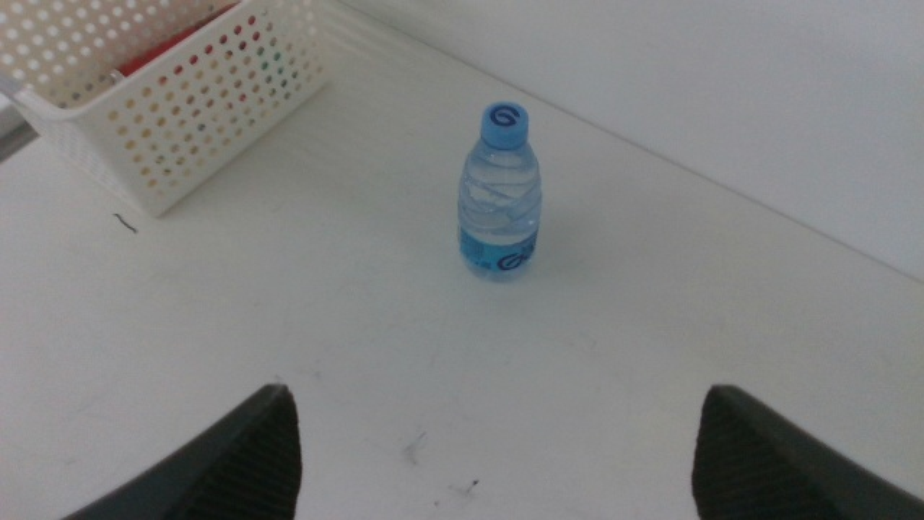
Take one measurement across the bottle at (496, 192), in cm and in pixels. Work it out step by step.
Real span: about 6.1 cm
Endpoints: (459, 192), (540, 192)
Apparent span = 540 - 459 = 81 px
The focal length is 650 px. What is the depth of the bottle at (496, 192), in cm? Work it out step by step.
Depth = focal length * real span / apparent span = 650 * 6.1 / 81 = 49.0 cm
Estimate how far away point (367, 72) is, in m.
0.69
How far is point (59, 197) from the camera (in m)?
0.61
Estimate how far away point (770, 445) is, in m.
0.09
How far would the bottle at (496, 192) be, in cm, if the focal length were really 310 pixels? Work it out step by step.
Depth = focal length * real span / apparent span = 310 * 6.1 / 81 = 23.3 cm
